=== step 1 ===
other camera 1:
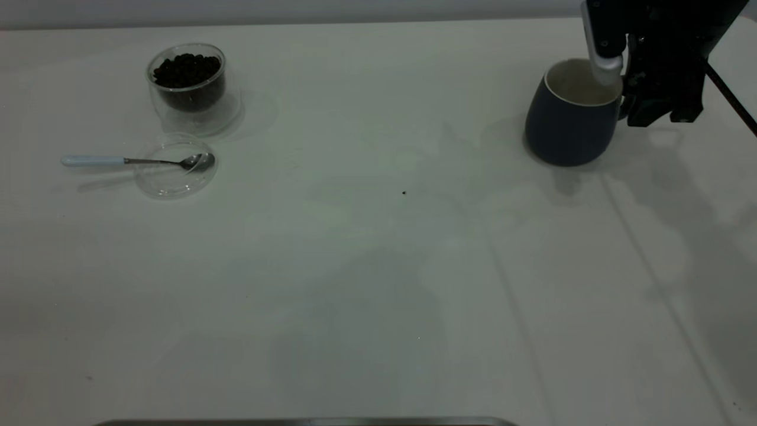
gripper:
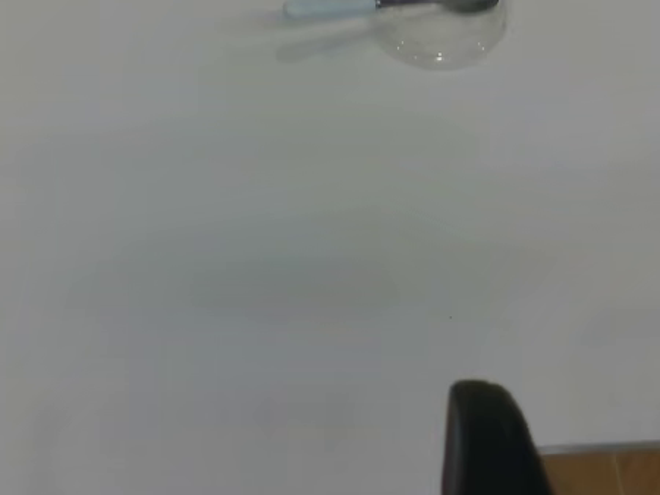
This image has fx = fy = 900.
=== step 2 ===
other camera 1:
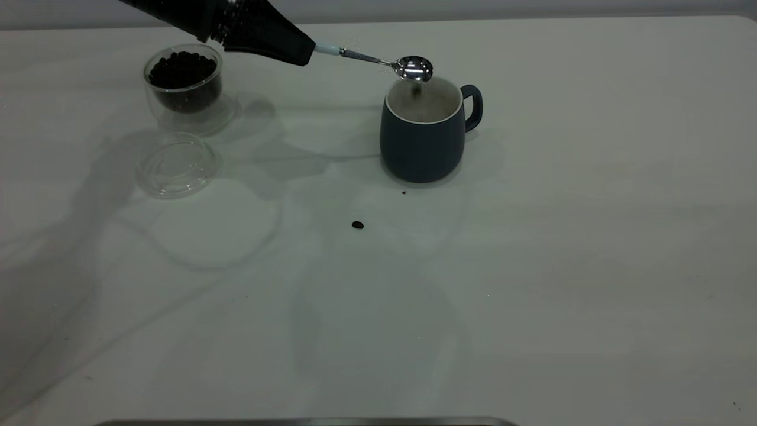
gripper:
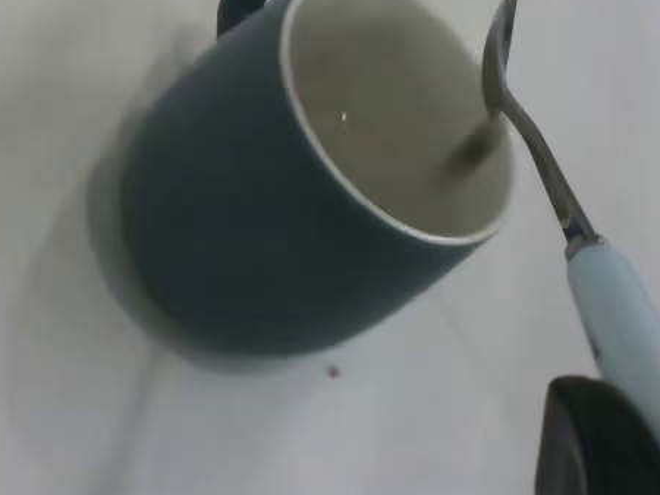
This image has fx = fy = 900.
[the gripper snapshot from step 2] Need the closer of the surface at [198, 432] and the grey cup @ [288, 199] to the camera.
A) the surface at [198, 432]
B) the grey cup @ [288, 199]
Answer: B)
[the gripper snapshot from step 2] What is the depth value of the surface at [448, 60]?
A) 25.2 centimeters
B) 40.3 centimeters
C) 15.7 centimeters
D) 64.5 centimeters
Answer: A)
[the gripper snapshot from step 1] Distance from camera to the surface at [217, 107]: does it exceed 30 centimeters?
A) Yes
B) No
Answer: A)
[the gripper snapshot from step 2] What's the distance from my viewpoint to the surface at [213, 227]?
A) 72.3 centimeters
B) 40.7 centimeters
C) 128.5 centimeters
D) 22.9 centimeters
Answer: D)
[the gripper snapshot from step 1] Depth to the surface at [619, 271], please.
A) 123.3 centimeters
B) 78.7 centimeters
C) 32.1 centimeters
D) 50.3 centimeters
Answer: D)
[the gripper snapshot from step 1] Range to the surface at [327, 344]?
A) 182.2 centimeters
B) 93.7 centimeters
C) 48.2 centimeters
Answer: C)
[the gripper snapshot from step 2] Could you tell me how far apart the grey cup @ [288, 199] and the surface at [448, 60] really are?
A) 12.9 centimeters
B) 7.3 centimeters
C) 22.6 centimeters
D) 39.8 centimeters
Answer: B)
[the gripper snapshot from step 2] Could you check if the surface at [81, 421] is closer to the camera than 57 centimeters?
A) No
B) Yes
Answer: B)
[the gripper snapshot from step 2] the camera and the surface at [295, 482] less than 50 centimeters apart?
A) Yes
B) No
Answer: A)
